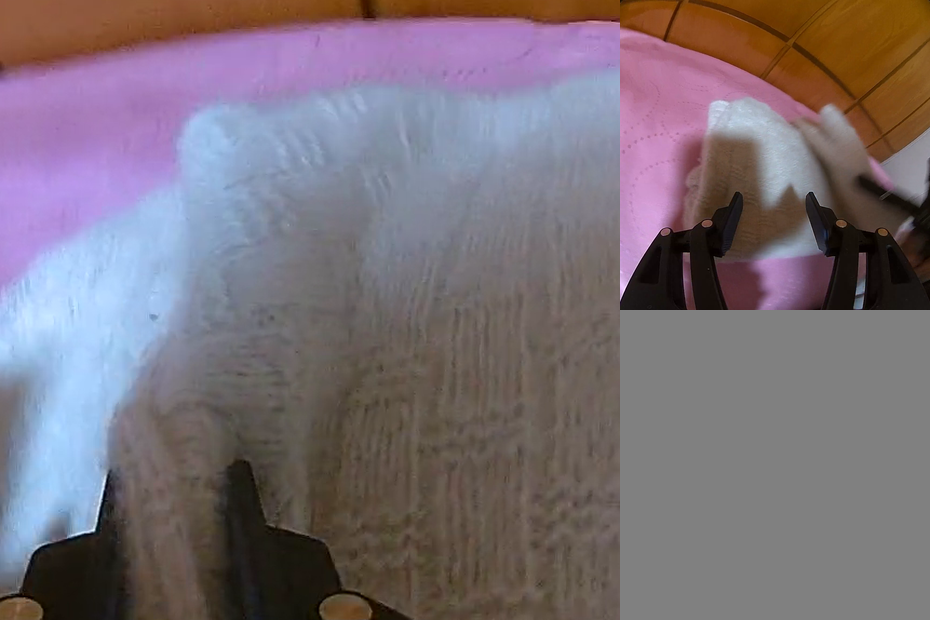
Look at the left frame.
the spot at x=347, y=301 / the sweater at x=549, y=359 distance (meters) ... 0.064
less depth (the sweater at x=549, y=359 vs the spot at x=457, y=23) ... sweater at x=549, y=359
the spot at x=553, y=557 range from camera (meters) ... 0.158
camera range to the spot at x=293, y=552 (meters) ... 0.102
